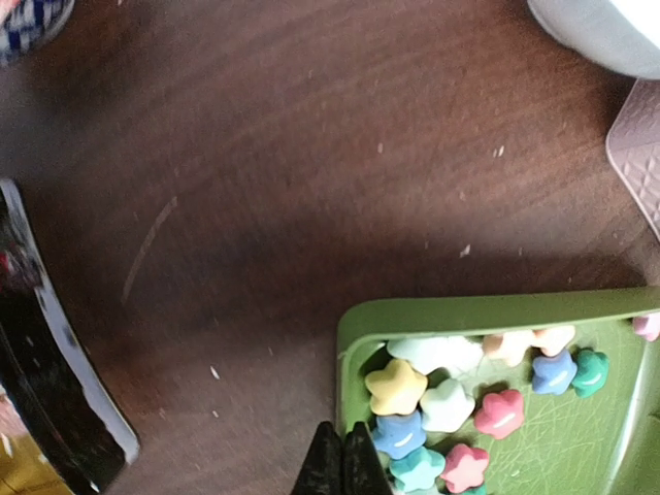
Checking: how far is the surface at (x=47, y=233) from my camera right now?
Approx. 13.4 cm
Report the depth value at the surface at (x=383, y=187).
Approx. 13.8 cm
I'm wondering how far the surface at (x=500, y=108) is from the surface at (x=397, y=65).
Approx. 5.0 cm
